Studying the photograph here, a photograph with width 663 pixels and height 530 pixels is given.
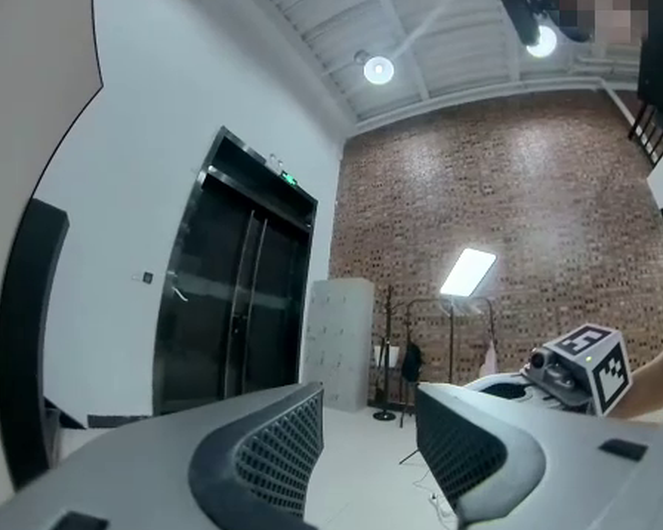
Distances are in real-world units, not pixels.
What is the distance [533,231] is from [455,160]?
68.21 inches

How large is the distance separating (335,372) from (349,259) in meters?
1.820

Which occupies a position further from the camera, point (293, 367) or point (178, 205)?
point (293, 367)

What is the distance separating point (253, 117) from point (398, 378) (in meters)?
4.114

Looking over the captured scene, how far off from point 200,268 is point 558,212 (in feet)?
14.699

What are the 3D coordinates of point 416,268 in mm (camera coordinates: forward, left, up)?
(3030, -1210, -47)

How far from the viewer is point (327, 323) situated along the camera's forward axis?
3.154 m

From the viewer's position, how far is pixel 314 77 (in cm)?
376.0

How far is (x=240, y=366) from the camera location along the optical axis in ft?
8.464

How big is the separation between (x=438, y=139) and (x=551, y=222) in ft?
7.909

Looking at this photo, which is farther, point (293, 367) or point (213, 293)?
point (293, 367)

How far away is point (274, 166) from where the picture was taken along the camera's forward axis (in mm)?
3108

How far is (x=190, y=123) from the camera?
2.132 metres

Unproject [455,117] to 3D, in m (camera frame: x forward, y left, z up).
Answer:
(3.398, -2.225, 2.848)

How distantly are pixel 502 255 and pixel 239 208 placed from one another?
3.461 metres

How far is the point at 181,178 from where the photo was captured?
2097 millimetres

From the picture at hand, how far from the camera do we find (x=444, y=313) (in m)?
2.612

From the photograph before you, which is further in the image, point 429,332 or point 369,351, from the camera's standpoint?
point 369,351

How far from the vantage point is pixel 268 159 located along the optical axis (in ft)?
10.001

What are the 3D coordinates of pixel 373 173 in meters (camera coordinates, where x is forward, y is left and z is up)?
(4.069, -0.771, 1.756)

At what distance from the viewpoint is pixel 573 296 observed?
66.64 inches
